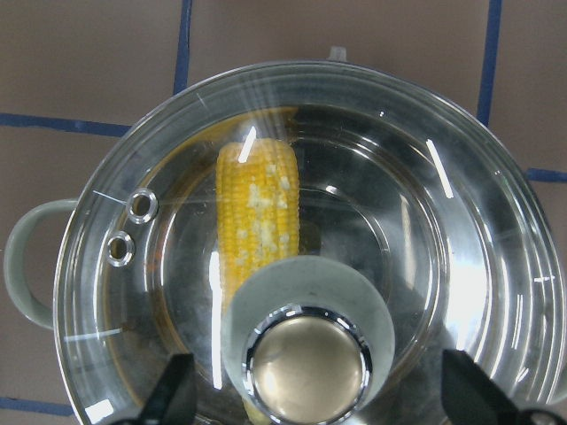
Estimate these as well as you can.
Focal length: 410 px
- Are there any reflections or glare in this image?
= Yes, bright streaks of light reflect off the clear lid and the shiny metal.
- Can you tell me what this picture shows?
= A shiny metal pot with a clear lid and a grey knob is seen from above on a tiled surface, with a yellow ear of corn inside and dark gripper fingers at the bottom edge.
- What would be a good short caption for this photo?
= Corn in a covered metal pot
- From the camera's point of view, which is nearer: the corn at [256, 213] or the knob at [308, 353]?
= knob
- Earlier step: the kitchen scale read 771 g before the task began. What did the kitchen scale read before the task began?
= The kitchen scale read 771 g.
